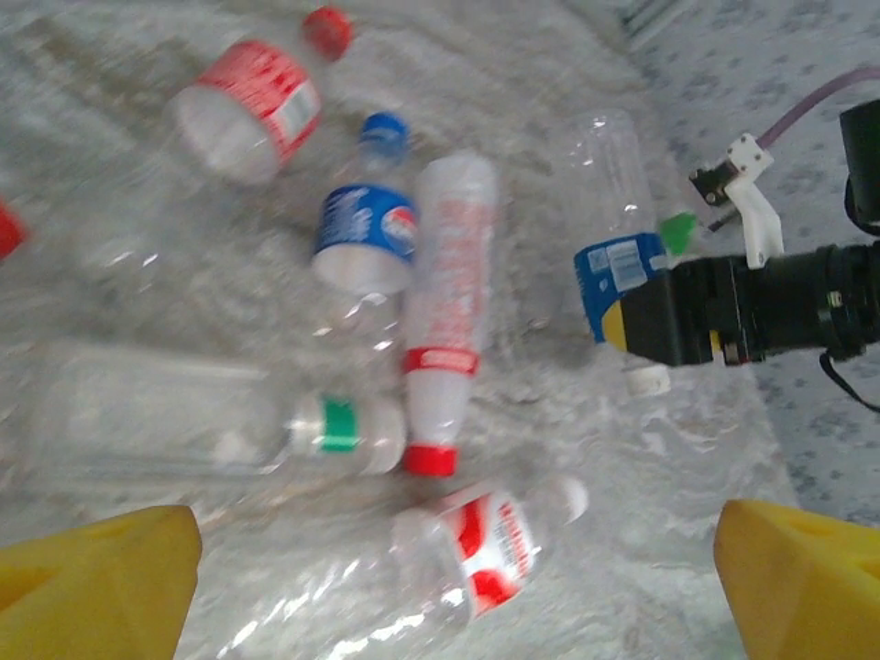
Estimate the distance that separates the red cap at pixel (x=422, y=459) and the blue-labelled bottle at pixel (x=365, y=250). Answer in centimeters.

12.5 cm

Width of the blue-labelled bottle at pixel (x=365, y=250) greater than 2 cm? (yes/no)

yes

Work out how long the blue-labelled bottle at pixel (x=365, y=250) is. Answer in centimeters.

12.0 cm

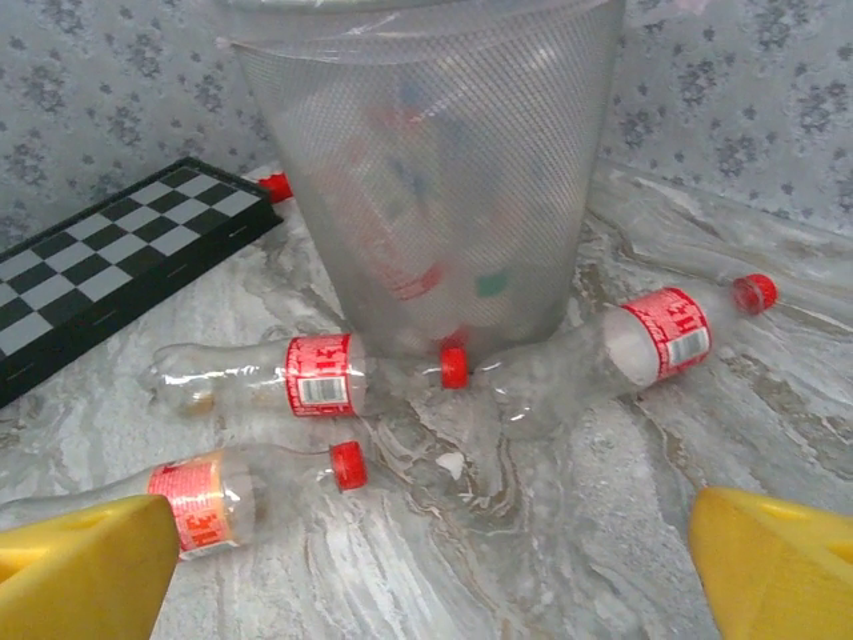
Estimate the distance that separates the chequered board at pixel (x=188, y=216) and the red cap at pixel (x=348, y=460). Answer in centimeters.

38.2 cm

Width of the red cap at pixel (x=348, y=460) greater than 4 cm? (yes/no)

no

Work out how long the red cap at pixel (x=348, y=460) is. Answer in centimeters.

2.9 cm

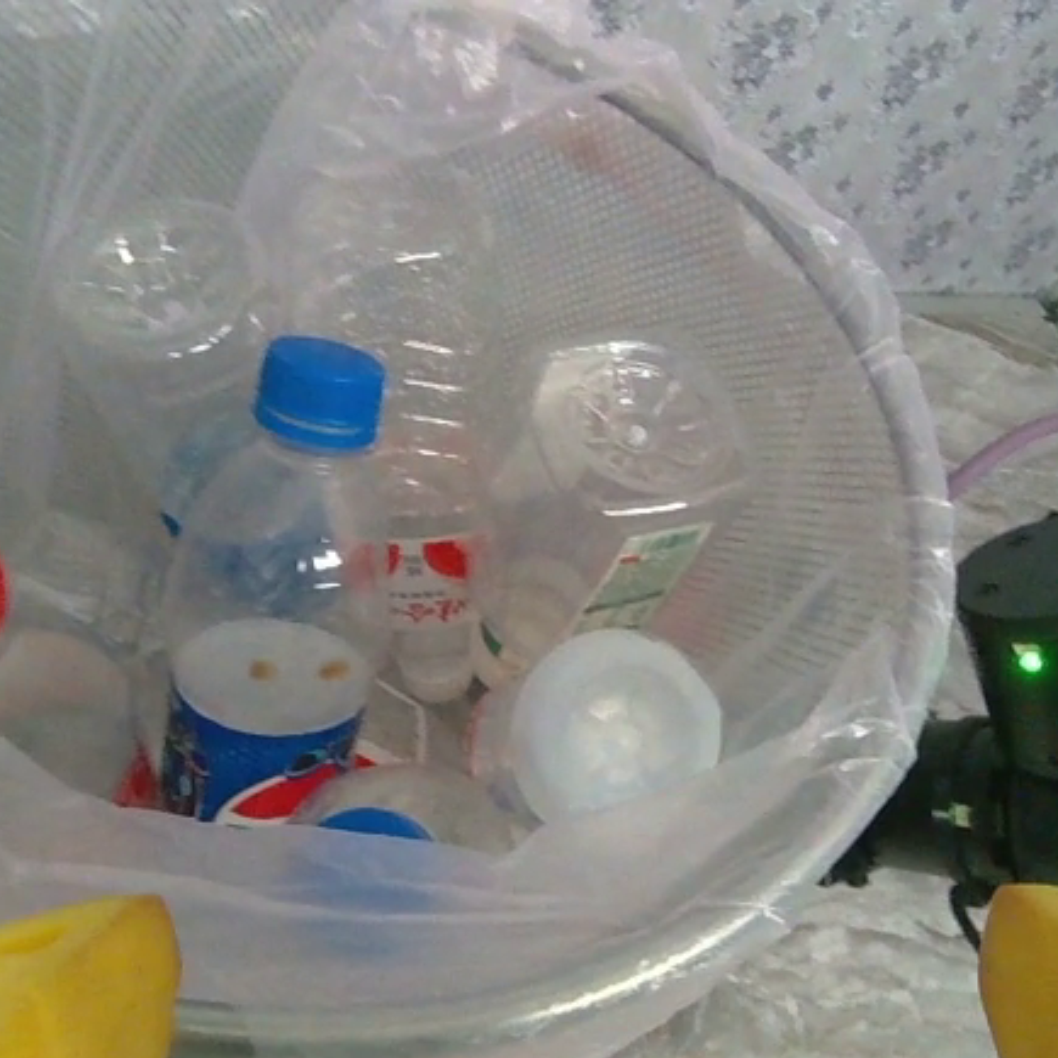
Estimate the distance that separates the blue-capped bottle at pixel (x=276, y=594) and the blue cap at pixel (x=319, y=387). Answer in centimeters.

5.6 cm

